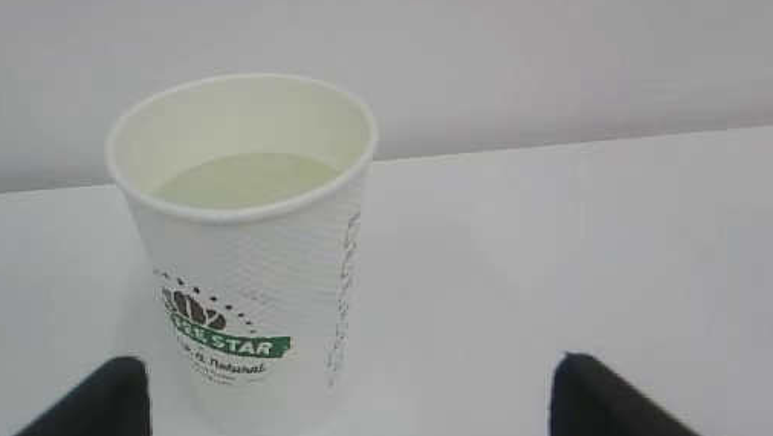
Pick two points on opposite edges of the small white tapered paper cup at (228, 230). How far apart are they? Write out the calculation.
True size ≈ 12.5 cm
Endpoints: (203, 412), (251, 76)
Apparent size = √((251 − 203)² + (412 − 76)²) = 339 px
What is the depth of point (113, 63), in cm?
39.1
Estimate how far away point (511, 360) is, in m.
0.309
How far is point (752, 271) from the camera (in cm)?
34.9
